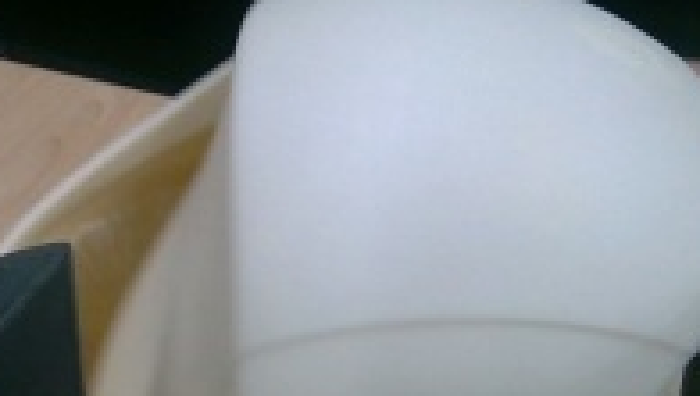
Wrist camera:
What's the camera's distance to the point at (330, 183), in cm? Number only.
9.4

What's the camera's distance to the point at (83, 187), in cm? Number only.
16.1

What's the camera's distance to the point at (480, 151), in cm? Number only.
8.8

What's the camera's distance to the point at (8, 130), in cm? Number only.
42.8

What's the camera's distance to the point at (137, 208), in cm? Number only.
16.7

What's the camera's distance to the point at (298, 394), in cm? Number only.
8.2

